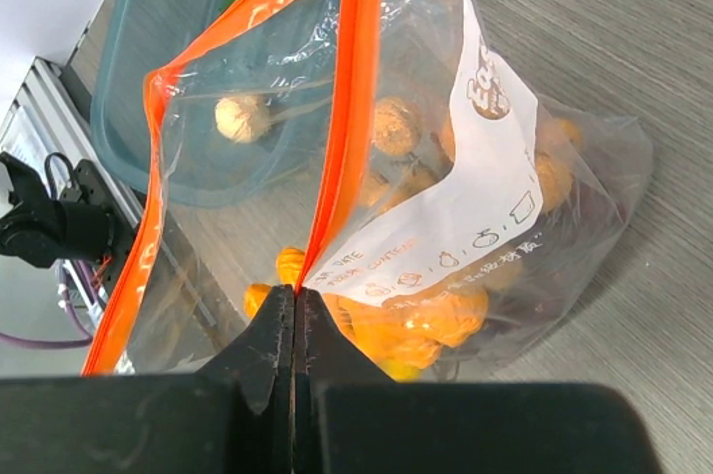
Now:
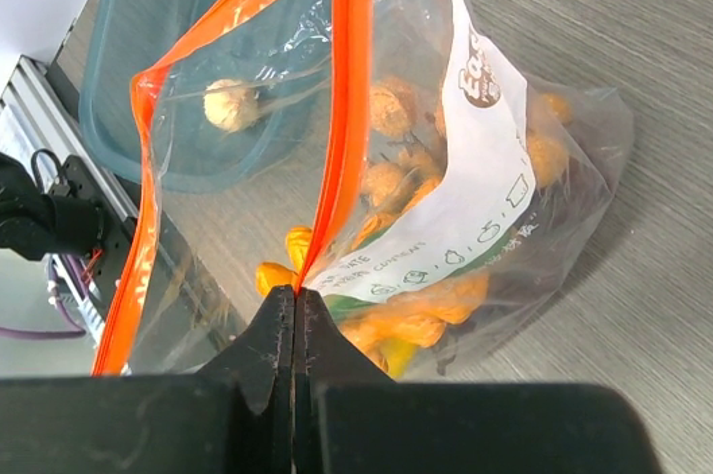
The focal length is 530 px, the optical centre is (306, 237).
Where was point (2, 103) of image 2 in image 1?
[16, 103]
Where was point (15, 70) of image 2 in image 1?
[29, 71]
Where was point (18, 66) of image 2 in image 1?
[32, 67]
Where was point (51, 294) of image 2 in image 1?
[62, 297]
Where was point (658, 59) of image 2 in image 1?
[679, 88]
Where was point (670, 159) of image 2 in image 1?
[689, 192]
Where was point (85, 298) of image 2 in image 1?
[95, 302]
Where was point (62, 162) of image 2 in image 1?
[74, 166]
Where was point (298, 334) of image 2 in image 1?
on the gripper
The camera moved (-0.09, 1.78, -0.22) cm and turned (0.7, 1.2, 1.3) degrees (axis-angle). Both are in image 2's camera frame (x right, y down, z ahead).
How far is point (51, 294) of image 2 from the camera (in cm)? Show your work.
In image 1: (62, 297)
Lens distortion: small
With the camera's turn undone = (62, 297) rotated by (-0.7, -1.2, -1.3) degrees = (50, 310)
Disparity in y = 310 - 294 = 16 px
Pixels from centre = 310 - 237 = 73 px
Depth = (focal length × move down - pixels from centre × move ahead) / disparity = (530 × 1.78 - 73 × (-0.22)) / 16 = (943.4 - (-16.06)) / 16 = 959.46 / 16 = 60.0 cm
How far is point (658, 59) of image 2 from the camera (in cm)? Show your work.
In image 1: (679, 88)
Lens distortion: small
With the camera's turn undone = (679, 88) rotated by (-0.7, -1.2, -1.3) degrees = (658, 89)
Disparity in y = 89 - 59 = 30 px
Pixels from centre = 89 - 237 = -148 px
Depth = (focal length × move down - pixels from centre × move ahead) / disparity = (530 × 1.78 - (-148) × (-0.22)) / 30 = (943.4 - 32.56) / 30 = 910.84 / 30 = 30.4 cm
